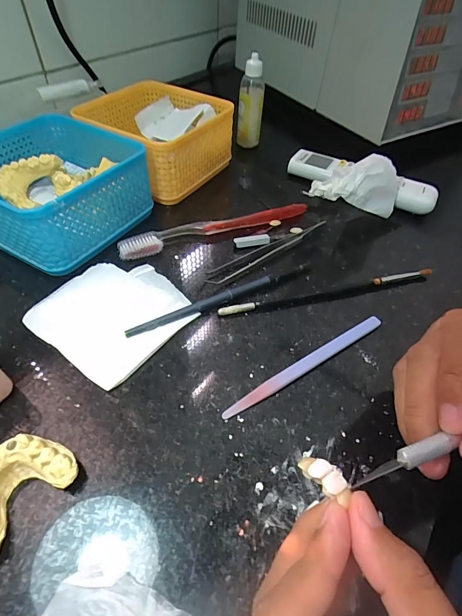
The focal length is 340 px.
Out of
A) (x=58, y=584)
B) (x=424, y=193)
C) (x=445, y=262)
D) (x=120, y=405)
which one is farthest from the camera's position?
(x=424, y=193)

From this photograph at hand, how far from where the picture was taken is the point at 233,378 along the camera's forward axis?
8.99 inches

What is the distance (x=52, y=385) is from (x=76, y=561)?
0.328ft

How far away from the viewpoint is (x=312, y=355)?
0.238 m

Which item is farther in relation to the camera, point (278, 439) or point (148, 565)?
point (278, 439)

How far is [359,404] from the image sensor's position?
0.220 m

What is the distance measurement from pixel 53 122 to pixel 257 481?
356 millimetres

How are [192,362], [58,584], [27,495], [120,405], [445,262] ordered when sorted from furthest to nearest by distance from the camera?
[445,262] → [192,362] → [120,405] → [27,495] → [58,584]

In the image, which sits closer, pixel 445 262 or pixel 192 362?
pixel 192 362

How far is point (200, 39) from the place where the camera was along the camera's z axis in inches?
23.43

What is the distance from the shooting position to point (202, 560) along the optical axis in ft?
0.538

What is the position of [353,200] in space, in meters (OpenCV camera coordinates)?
(0.131, -0.115, 0.363)

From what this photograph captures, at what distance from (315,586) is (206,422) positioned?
0.109 metres

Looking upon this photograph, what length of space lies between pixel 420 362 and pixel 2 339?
0.260 m

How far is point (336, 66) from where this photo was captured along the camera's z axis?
0.549m

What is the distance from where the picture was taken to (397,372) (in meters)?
0.175

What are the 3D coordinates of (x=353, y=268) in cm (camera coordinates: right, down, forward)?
(10.9, -3.5, 30.3)

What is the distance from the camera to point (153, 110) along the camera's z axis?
0.391 metres

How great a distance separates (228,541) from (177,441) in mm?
57

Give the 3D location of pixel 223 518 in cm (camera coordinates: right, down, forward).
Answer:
(-0.4, 10.9, 17.5)

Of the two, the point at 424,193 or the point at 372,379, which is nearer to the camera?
the point at 372,379

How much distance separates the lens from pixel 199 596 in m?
0.155
